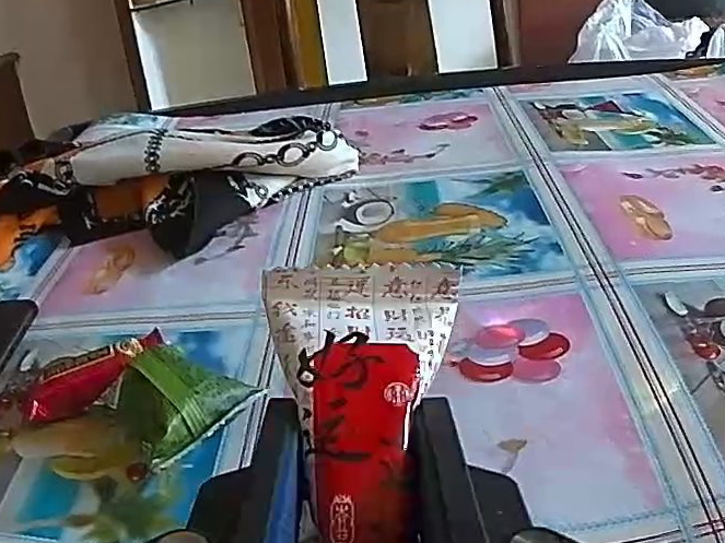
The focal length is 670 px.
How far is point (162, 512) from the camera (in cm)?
20.7
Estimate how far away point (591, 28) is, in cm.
139.0
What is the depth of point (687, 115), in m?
0.48
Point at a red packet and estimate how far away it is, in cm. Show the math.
Pixel: (364, 386)
Opposite edges: (312, 455), (407, 455)
Size in the image = 407 - 312 = 95 px
Real size ≈ 1.5 cm
Distance from the camera = focal length × real size / size in the image = 670 × 1.5 / 95 = 10.6 cm
